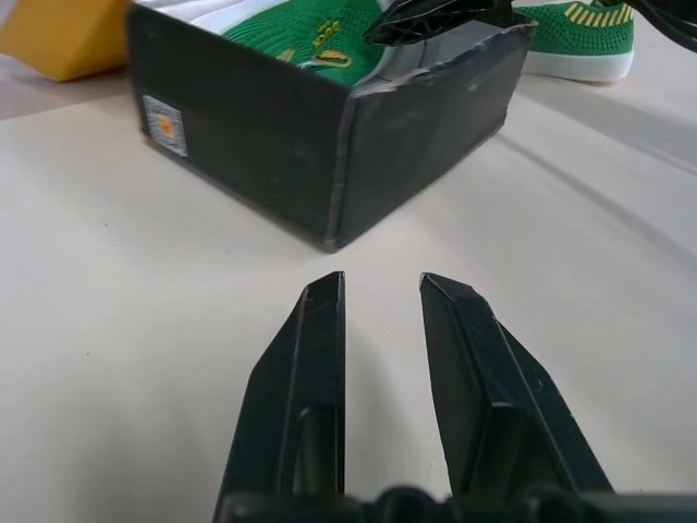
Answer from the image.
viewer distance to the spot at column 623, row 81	34.0 cm.
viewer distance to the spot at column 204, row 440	12.2 cm.
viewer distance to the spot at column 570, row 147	26.5 cm.
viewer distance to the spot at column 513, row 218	21.3 cm.
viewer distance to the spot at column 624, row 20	30.5 cm.
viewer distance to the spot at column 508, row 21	23.3 cm.
